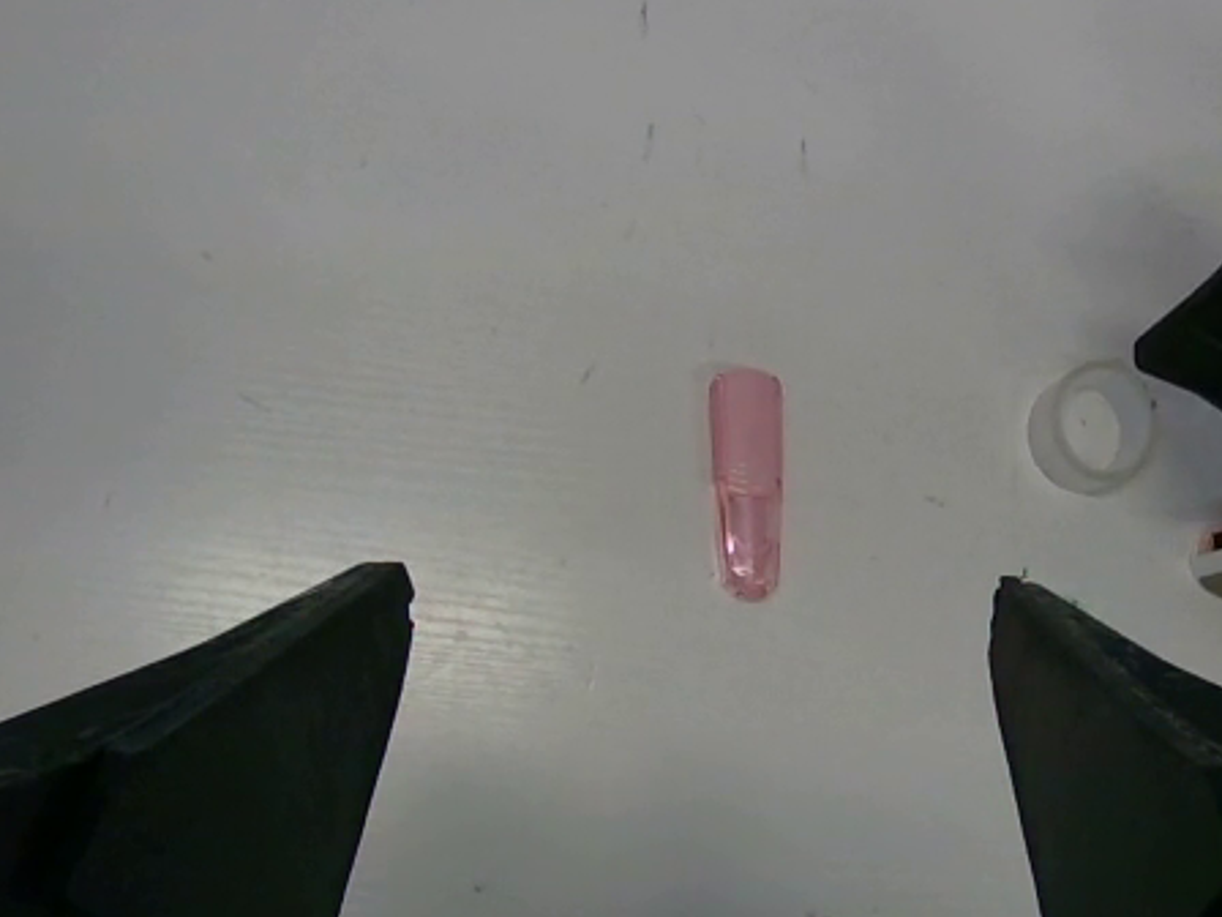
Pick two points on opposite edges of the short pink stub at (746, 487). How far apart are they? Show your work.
Physical size ≈ 8.5 cm
Endpoints: (746, 369), (746, 599)
Size in the image = 599 − 369 = 230 px
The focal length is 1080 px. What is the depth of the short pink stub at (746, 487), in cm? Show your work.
Depth = focal length × physical size ÷ size in the image = 1080 × 8.5 ÷ 230 = 39.9 cm
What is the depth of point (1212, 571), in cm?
42.8
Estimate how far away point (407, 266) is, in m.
0.392
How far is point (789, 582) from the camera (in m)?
0.398
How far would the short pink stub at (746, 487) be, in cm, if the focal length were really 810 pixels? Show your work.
Depth = focal length × physical size ÷ size in the image = 810 × 8.5 ÷ 230 = 29.9 cm
